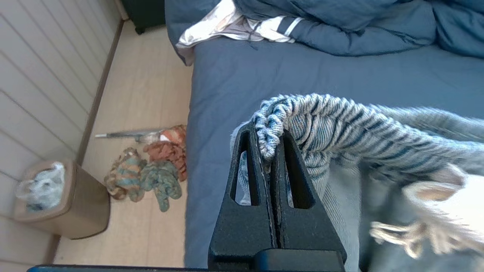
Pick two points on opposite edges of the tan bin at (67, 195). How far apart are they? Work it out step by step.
Physical span ≈ 27.4 cm
Opposite edges: (54, 233), (78, 165)
Span in the image = sqrt((78 - 54)^2 + (233 - 165)^2) = 72 px
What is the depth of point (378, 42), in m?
0.729
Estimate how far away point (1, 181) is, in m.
0.769
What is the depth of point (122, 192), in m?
1.074
